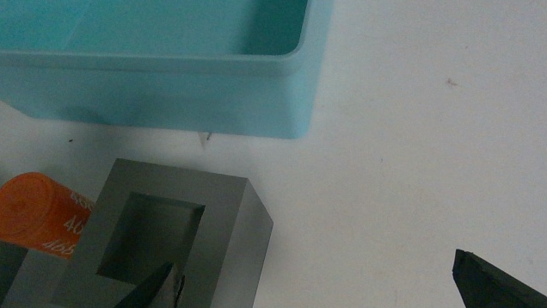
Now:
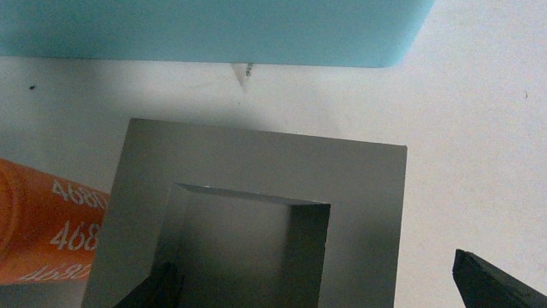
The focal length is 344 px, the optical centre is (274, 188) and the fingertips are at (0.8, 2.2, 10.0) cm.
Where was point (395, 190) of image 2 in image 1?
[236, 199]
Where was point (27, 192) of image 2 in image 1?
[56, 194]
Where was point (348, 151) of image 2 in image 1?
[218, 179]
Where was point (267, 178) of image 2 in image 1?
[178, 191]
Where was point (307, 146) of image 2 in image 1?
[200, 176]
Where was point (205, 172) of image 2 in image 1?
[148, 187]
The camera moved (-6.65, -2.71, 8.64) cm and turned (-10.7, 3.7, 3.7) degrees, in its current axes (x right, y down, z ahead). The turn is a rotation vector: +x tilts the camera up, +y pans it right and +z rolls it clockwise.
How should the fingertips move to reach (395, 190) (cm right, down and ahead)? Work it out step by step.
Same point in image 1: (236, 199)
Lens distortion: small
Corrected for the turn = (236, 199) rotated by (10.7, -3.7, -3.7) degrees = (211, 137)
Disparity in x = 211 - 395 = -184 px
Pixels from centre = 211 - 274 = -63 px
Depth = (focal length * move right - pixels from centre * move ahead) / disparity = (344 * (-6.65) - (-63) * 8.64) / (-184) = (-2287.6 - (-544.32)) / (-184) = -1743.28 / (-184) = 9.5 cm
Right of the camera = (x - centre x) * depth / focal length = (395 - 274) * 9.5 / 344 = 3.3 cm
Down from the camera = (y - centre y) * depth / focal length = (190 - 188) * 9.5 / 344 = 0.1 cm
Offset = (right, down, depth) - fingertips = (3.3, 0.1, 9.5) - (0.8, 2.2, 10.0) = (2.5, -2.1, -0.5) cm
If I closed now, would that point be between the fingertips? no
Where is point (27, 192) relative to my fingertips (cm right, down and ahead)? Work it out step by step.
Same point in image 1: (56, 194)
Lens distortion: small
Corrected for the turn = (56, 194) rotated by (10.7, -3.7, -3.7) degrees = (20, 144)
Disparity in y = 144 - 192 = -48 px
Pixels from centre = 144 - 188 = -44 px
Depth = (focal length * move down - pixels from centre * move ahead) / disparity = (344 * (-2.71) - (-44) * 8.64) / (-48) = (-932.24 - (-380.16)) / (-48) = -552.08 / (-48) = 11.5 cm
Right of the camera = (x - centre x) * depth / focal length = (27 - 274) * 11.5 / 344 = -8.3 cm
Down from the camera = (y - centre y) * depth / focal length = (192 - 188) * 11.5 / 344 = 0.1 cm
Offset = (right, down, depth) - fingertips = (-8.3, 0.1, 11.5) - (0.8, 2.2, 10.0) = (-9.1, -2.1, 1.5) cm
If I closed now, would that point be between the fingertips? no
